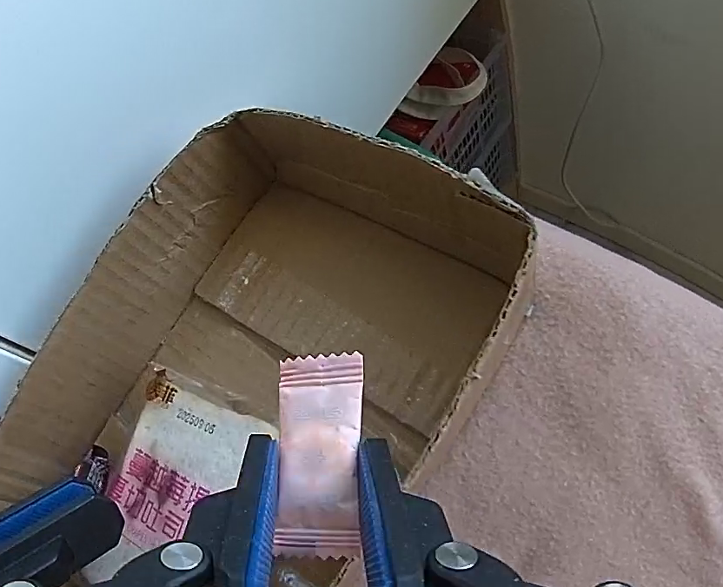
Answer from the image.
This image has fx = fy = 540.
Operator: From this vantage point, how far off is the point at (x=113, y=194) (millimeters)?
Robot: 275
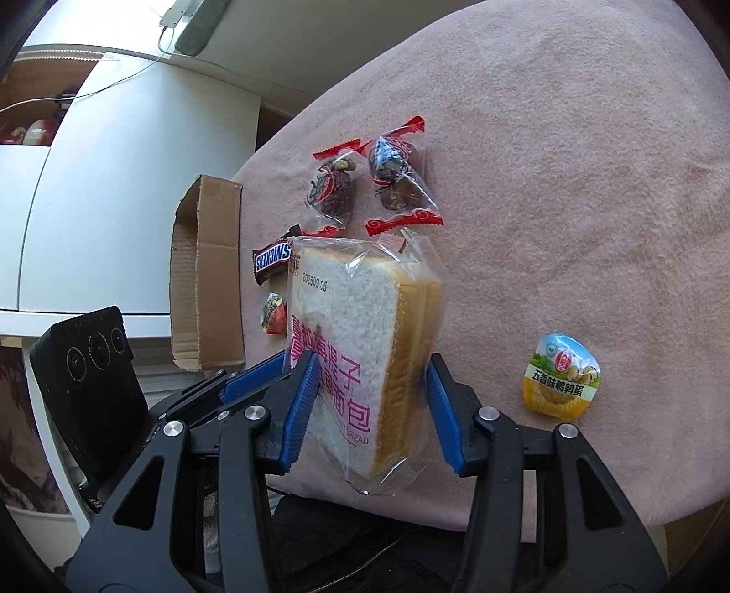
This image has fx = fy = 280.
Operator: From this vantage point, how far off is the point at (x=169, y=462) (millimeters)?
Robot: 48
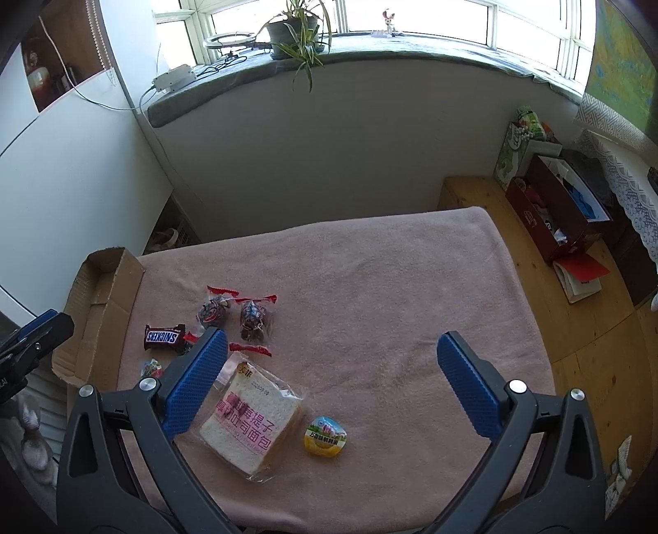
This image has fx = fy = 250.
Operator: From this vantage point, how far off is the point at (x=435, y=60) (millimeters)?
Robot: 462
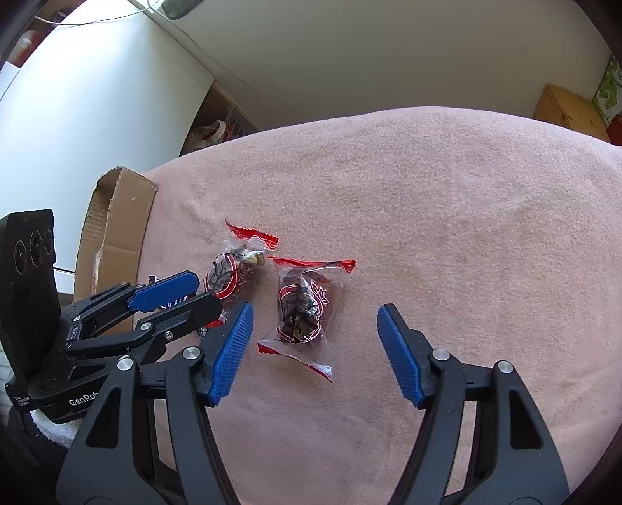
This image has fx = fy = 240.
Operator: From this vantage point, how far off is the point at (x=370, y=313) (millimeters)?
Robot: 139
